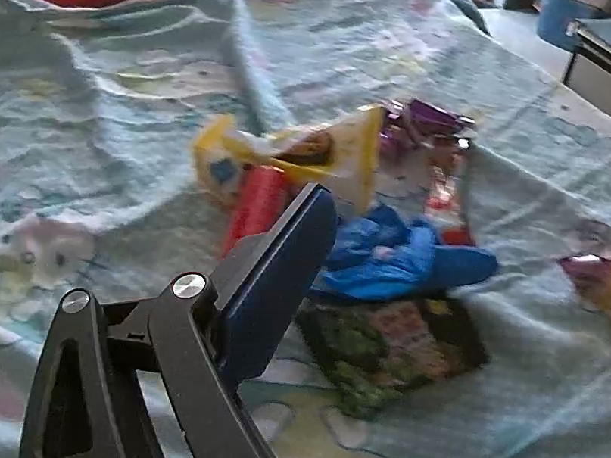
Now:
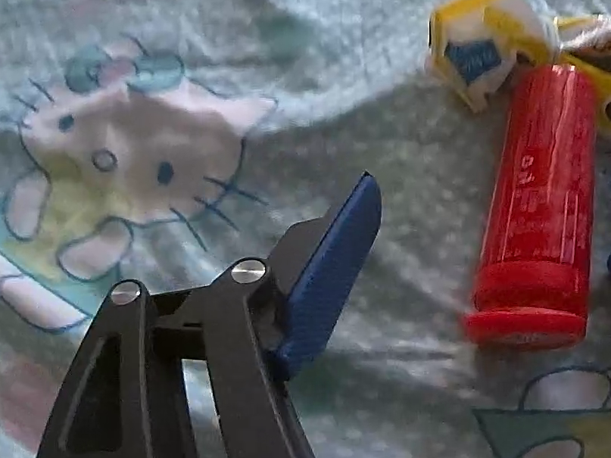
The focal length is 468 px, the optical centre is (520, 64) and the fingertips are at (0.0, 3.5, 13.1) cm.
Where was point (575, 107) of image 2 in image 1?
[268, 193]
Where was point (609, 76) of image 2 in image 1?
[309, 167]
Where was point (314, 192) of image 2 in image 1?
[135, 262]
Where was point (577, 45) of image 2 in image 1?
[284, 151]
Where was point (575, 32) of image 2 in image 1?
[285, 142]
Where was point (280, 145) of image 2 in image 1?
[115, 237]
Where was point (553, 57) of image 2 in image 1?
[263, 162]
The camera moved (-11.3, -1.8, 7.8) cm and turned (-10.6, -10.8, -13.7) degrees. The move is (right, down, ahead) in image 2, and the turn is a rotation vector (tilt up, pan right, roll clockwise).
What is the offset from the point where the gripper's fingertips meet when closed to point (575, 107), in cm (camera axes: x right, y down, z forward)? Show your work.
Same point in image 1: (268, 193)
Lens distortion: too large to triangulate
Estimated depth ~ 15.5 cm
Right of the camera = (x - centre x) * depth / focal length = (575 - 520) * 15.5 / 468 = 1.8 cm
Down from the camera = (y - centre y) * depth / focal length = (107 - 64) * 15.5 / 468 = 1.4 cm
From the fingertips = (right, down, depth) - fingertips = (1.8, 1.4, 15.5) - (0.0, 3.5, 13.1) = (1.8, -2.1, 2.4) cm
Between the fingers? no
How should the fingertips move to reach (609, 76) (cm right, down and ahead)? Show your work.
Same point in image 1: (309, 167)
Lens distortion: too large to triangulate
Estimated depth ~ 18.0 cm
Right of the camera = (x - centre x) * depth / focal length = (609 - 520) * 18.0 / 468 = 3.4 cm
Down from the camera = (y - centre y) * depth / focal length = (76 - 64) * 18.0 / 468 = 0.5 cm
From the fingertips = (right, down, depth) - fingertips = (3.4, 0.5, 18.0) - (0.0, 3.5, 13.1) = (3.4, -3.0, 4.9) cm
Between the fingers? no
